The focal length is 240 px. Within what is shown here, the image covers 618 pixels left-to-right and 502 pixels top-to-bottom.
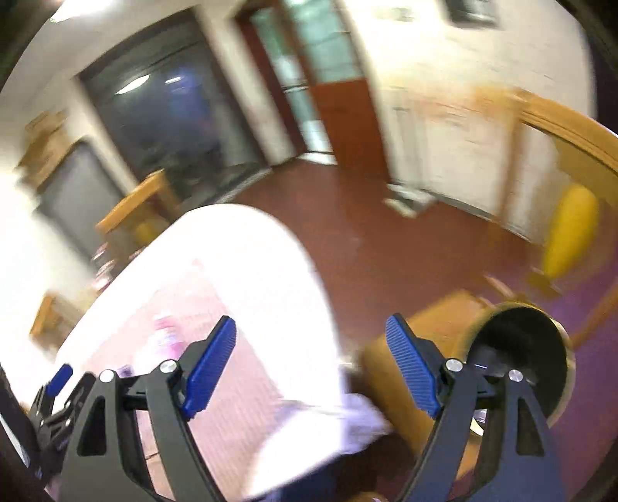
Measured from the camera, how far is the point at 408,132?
130.0cm

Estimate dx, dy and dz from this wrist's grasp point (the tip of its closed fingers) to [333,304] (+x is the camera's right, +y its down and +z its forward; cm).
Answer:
(10.9, 22.4, 110.5)

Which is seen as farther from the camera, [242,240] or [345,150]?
[345,150]

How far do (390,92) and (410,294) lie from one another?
1.218 m

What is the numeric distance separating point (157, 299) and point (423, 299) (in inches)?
43.00

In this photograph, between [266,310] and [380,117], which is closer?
[266,310]

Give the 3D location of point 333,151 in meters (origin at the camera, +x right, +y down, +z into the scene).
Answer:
(0.201, -0.997, 2.127)

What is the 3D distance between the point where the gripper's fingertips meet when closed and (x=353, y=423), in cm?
18.1

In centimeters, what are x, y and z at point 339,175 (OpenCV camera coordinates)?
(25.7, -76.8, 218.3)

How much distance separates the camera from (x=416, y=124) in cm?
120.2

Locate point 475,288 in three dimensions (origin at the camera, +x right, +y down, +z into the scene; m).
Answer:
(0.496, 0.103, 0.594)

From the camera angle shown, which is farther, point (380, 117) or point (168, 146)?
point (168, 146)

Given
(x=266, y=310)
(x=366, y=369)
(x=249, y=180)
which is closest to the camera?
(x=266, y=310)

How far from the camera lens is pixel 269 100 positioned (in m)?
2.354

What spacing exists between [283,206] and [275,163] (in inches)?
40.46

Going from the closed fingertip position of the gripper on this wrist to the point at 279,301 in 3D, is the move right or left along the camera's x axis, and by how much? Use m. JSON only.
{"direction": "left", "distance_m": 0.050}

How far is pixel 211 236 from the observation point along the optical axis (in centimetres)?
56.7

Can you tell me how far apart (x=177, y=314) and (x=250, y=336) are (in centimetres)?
19.9

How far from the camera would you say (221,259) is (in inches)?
18.82

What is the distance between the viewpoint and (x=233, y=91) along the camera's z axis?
2091 mm

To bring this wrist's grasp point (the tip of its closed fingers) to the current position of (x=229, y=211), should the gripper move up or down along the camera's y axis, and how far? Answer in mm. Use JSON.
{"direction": "up", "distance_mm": 159}

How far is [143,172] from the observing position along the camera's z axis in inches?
79.51

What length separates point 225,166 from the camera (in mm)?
2735

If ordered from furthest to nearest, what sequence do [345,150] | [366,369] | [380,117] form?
[345,150]
[380,117]
[366,369]

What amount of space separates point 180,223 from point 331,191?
1502 mm

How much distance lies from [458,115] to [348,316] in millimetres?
1232

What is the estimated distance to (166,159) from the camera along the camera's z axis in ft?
7.185
